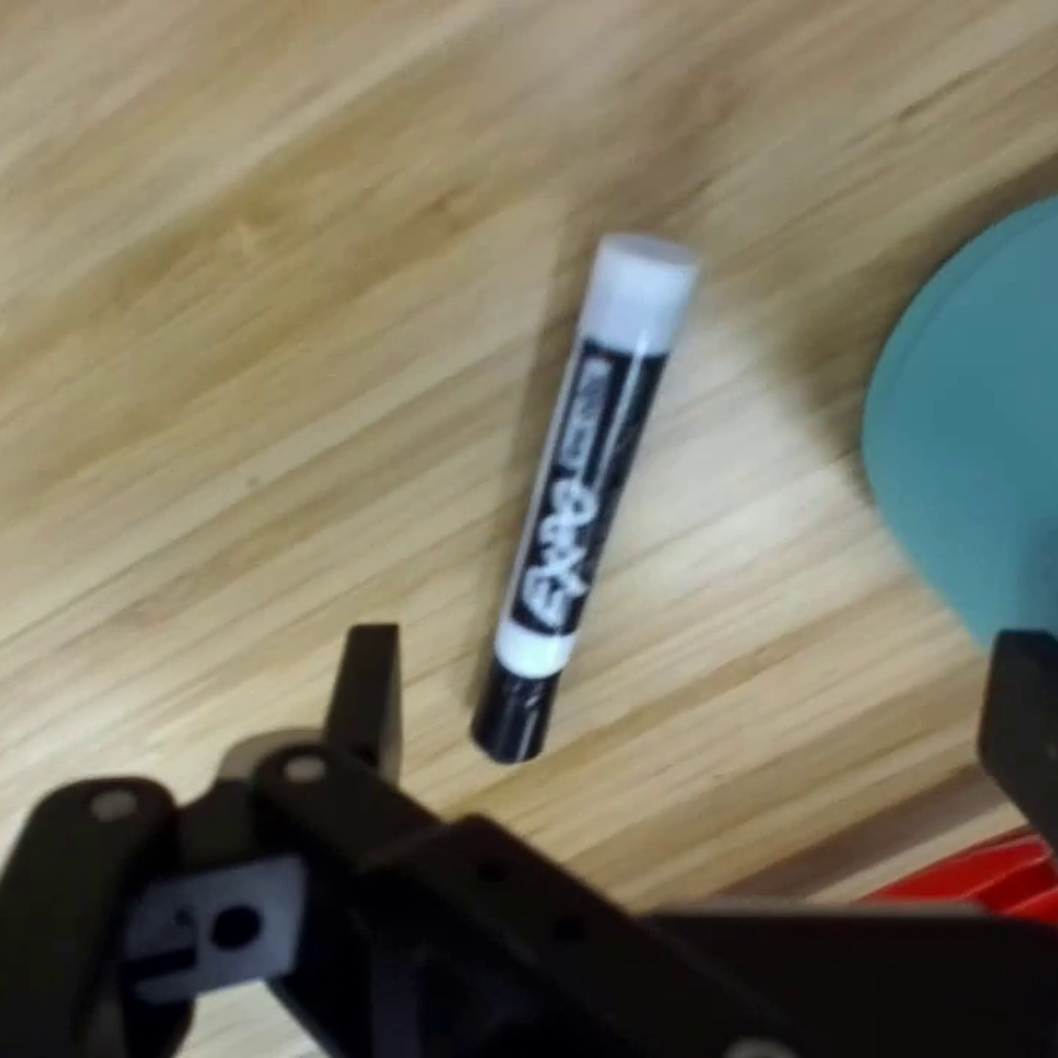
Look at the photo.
- What's the camera's distance to the black EXPO marker, in millimetres? No need to be exact. Just the number.
= 193
- How wide must the gripper open to fit around the black EXPO marker, in millimetres? No need to be exact. Just the number.
= 17
